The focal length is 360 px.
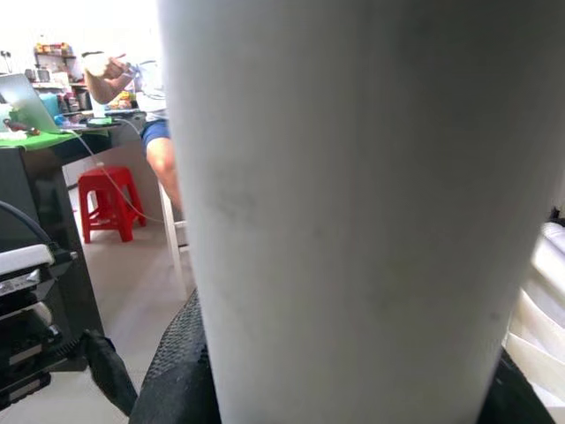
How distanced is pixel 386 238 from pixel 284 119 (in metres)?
0.020

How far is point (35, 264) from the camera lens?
216mm

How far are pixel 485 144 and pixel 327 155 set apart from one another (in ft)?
0.061

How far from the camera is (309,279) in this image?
50 mm

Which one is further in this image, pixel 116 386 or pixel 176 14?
pixel 116 386

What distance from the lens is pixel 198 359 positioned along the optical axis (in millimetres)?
64

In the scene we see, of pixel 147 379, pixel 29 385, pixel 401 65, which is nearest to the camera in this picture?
pixel 401 65

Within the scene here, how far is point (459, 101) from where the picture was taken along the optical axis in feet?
0.131

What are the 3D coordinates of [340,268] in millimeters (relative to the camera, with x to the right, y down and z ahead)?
(8, 8, 49)

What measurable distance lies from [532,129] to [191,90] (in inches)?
1.69

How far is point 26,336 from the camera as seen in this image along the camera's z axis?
22.1 cm

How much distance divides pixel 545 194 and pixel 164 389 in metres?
0.066

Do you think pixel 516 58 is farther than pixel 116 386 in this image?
No

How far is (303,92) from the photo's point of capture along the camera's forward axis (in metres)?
0.041

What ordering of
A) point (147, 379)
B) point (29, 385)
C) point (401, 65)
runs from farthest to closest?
point (29, 385) > point (147, 379) > point (401, 65)

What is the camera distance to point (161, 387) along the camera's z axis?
6.0 centimetres

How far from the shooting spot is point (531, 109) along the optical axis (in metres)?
0.042

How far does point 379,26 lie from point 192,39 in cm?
2.2

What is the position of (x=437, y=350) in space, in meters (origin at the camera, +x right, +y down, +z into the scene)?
(0.024, 0.022, 0.055)

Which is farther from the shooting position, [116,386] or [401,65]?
[116,386]

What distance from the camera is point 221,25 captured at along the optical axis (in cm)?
4.2

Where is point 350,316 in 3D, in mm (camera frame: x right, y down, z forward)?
(10, 16, 51)

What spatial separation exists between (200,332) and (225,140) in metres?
0.039
